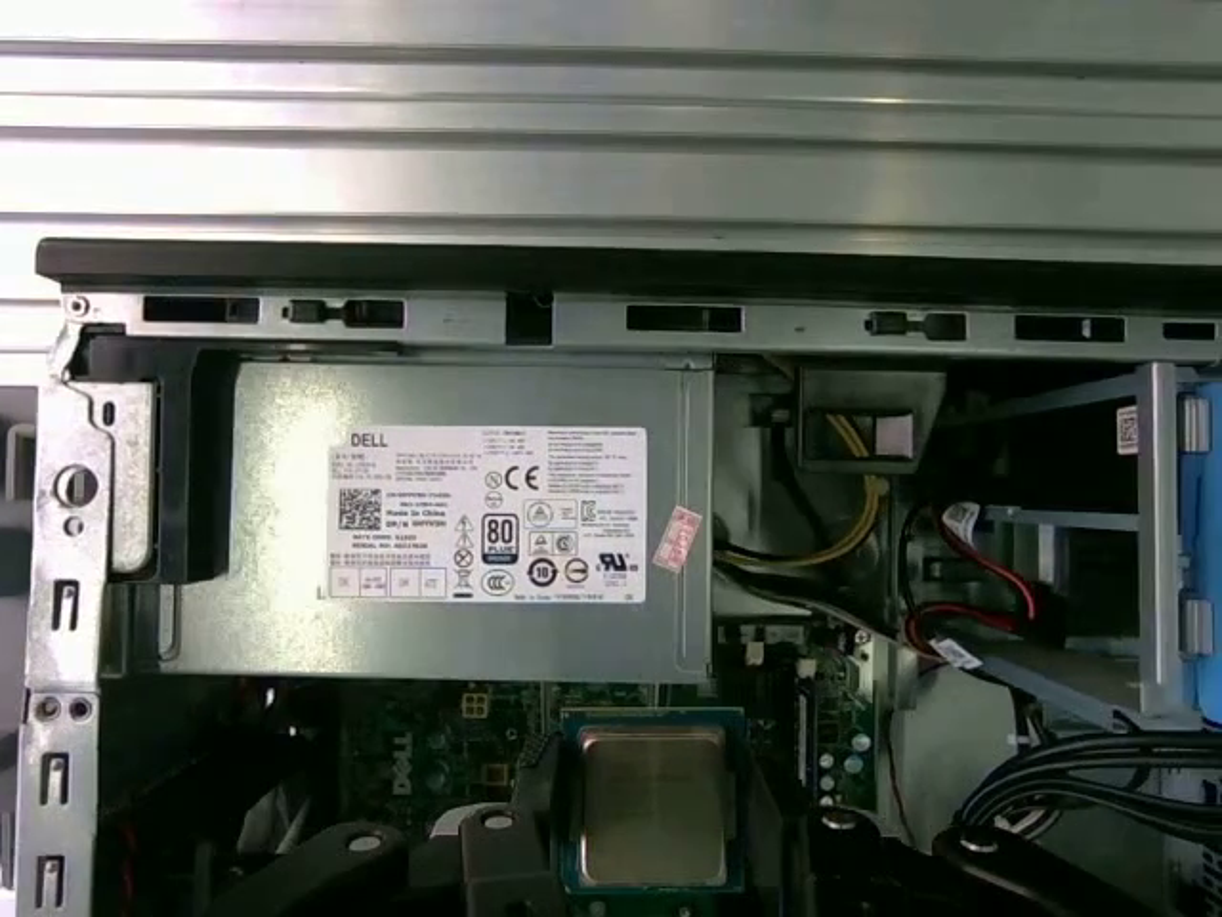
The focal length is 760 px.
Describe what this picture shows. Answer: A black gripper holds a square processor chip over the inside of a desktop computer, with a labelled Dell power supply, a green circuit board and cables in view.
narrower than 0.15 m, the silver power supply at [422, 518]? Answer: yes
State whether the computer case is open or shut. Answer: Open, with its insides exposed
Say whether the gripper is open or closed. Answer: The gripper is closed on a square processor chip.
